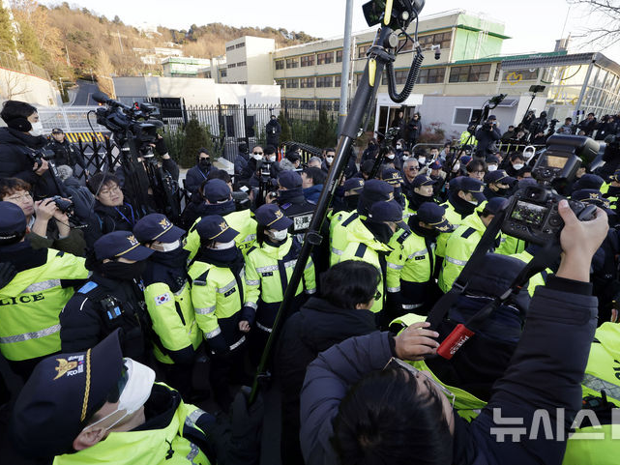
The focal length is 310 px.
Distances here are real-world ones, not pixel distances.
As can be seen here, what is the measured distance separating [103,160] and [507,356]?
12241 millimetres

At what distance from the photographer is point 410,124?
14.8 m

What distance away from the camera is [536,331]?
1.02 m

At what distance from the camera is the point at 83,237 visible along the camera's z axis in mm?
3564

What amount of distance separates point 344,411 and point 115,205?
415 cm

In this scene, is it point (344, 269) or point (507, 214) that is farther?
point (344, 269)

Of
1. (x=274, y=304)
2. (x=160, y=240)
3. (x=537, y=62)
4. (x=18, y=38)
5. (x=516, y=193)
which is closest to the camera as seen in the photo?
(x=516, y=193)

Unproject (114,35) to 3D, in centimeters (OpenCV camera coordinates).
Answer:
(-4273, -4311, 6695)

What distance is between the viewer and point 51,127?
13818 millimetres

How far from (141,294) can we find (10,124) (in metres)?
3.26

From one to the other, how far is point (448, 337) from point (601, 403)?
70 centimetres

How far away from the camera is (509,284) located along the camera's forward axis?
1.61 m

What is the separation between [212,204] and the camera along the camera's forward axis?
4042mm

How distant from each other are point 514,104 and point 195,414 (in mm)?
22165

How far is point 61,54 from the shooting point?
41814mm

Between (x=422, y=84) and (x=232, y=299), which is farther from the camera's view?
(x=422, y=84)

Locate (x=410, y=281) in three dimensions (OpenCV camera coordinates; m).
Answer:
(1.18, 0.58, 3.58)

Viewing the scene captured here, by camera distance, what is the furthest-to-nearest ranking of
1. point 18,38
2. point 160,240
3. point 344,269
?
point 18,38, point 160,240, point 344,269

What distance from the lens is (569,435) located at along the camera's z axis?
1.04 m

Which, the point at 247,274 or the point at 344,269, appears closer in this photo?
the point at 344,269

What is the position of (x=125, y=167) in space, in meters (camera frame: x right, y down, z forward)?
(-2.36, -0.82, 3.90)

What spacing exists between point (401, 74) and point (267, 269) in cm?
3558

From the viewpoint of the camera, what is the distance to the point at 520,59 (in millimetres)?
21061
